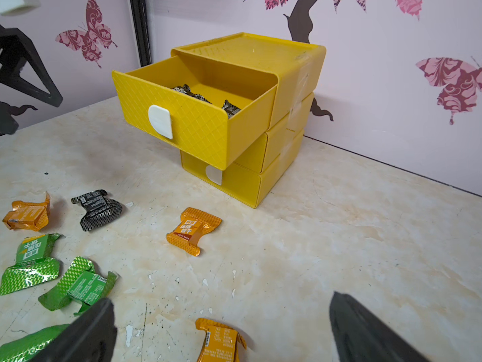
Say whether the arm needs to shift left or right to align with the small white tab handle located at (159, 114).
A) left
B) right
A
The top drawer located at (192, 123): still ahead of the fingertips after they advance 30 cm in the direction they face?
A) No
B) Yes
A
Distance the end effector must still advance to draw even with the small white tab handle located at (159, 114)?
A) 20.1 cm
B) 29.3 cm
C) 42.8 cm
A
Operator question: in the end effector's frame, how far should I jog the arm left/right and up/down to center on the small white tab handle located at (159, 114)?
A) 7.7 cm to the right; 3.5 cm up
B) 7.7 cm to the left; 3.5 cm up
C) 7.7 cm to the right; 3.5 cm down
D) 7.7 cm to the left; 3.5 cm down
B
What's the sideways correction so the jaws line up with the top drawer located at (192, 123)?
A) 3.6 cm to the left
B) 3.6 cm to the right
A
